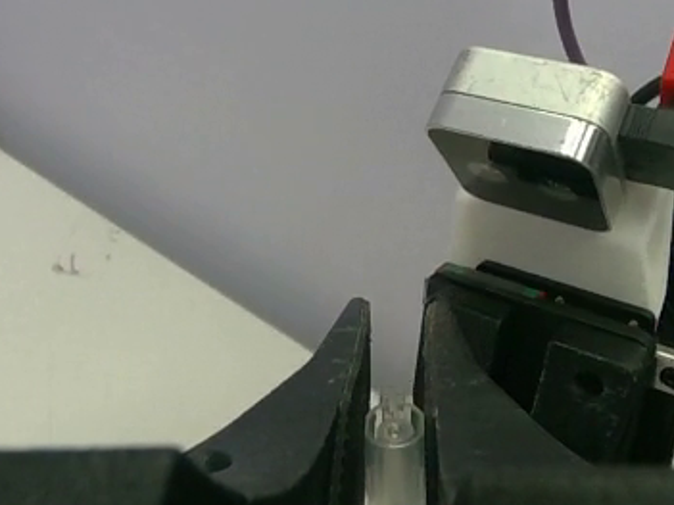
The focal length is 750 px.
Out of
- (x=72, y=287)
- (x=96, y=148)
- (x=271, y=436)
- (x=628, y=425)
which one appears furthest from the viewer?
(x=96, y=148)

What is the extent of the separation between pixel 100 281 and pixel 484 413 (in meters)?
0.71

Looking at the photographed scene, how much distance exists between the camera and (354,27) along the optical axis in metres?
0.71

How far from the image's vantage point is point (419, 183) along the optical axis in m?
0.74

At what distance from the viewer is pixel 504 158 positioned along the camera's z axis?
6.32 inches

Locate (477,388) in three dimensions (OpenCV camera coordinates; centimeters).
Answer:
(1.9, 1.8, 10.0)

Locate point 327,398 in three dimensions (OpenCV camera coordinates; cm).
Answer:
(-0.1, 1.9, 9.9)

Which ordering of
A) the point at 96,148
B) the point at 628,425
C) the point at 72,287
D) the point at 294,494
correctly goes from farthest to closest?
1. the point at 96,148
2. the point at 72,287
3. the point at 628,425
4. the point at 294,494

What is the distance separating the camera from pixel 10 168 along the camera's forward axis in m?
0.84

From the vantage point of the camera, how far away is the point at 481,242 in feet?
0.63

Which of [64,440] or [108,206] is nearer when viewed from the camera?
[64,440]

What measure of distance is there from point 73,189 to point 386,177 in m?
0.38

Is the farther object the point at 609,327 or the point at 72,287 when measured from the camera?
the point at 72,287

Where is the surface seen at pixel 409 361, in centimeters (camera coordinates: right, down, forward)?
(8.0, 11.8, 81.0)

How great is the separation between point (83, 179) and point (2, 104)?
128mm

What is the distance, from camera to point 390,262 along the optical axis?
0.78 m

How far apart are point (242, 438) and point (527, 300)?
0.354 ft

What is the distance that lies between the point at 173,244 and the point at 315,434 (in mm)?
807

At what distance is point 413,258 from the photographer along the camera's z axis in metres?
0.77

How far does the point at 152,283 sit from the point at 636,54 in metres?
0.51

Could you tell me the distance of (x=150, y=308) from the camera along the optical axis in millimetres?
752

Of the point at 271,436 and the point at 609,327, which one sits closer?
the point at 271,436

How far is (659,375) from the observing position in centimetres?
17.6
